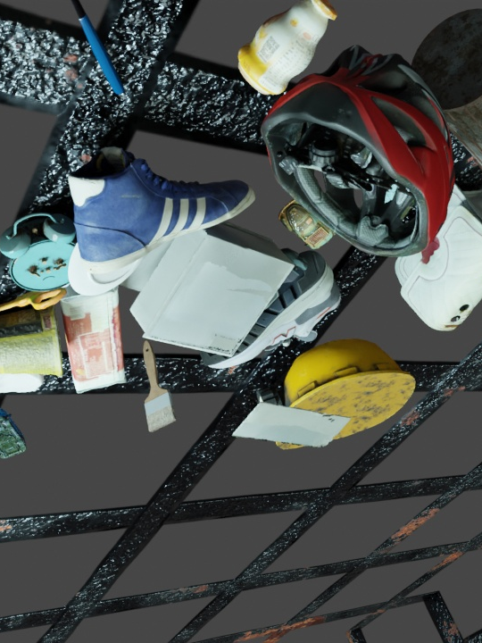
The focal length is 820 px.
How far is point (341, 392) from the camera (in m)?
1.33
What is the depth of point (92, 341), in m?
1.12
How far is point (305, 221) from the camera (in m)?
1.09
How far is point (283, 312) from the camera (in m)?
1.19
